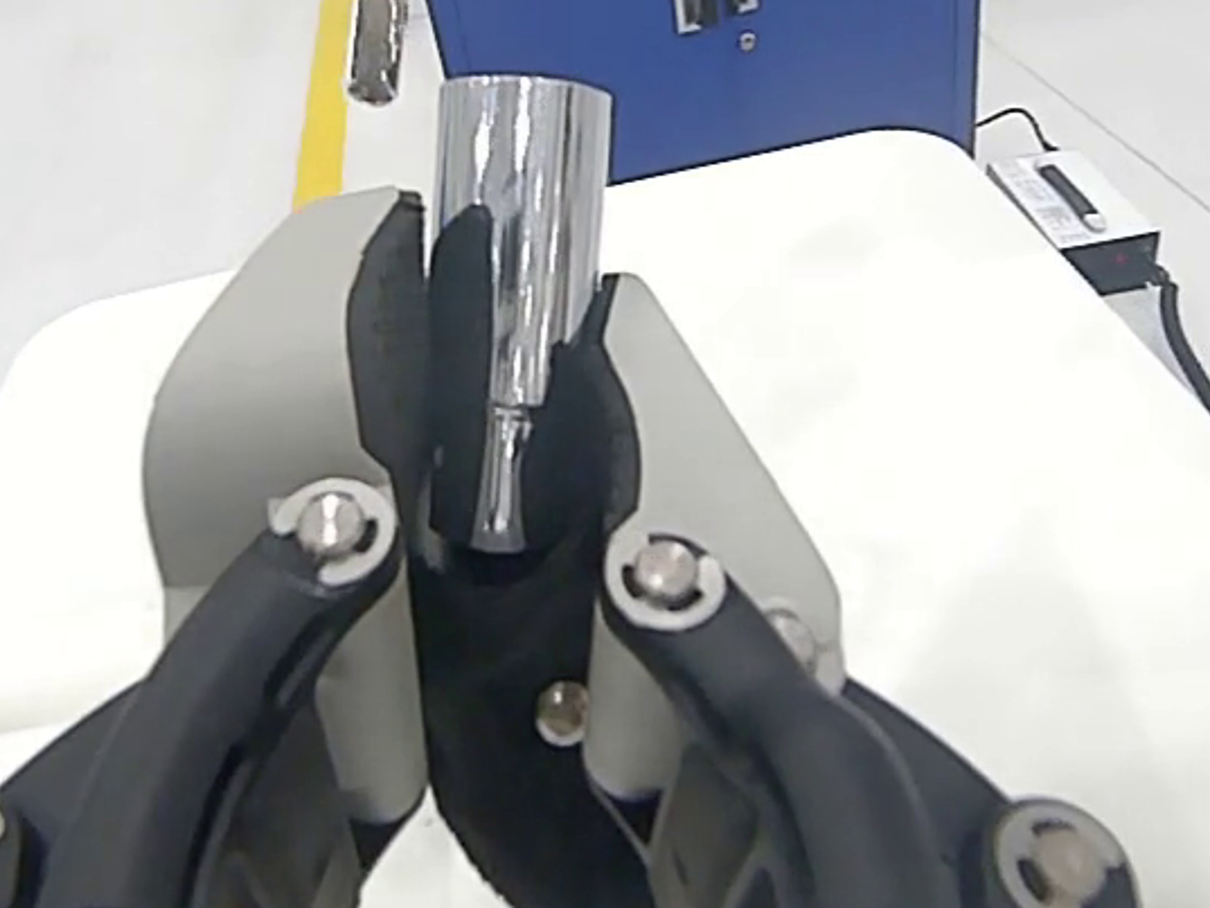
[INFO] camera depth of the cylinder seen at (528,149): 11.7 centimetres
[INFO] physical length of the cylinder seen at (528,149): 5.0 centimetres
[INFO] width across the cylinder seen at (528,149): 1.6 centimetres
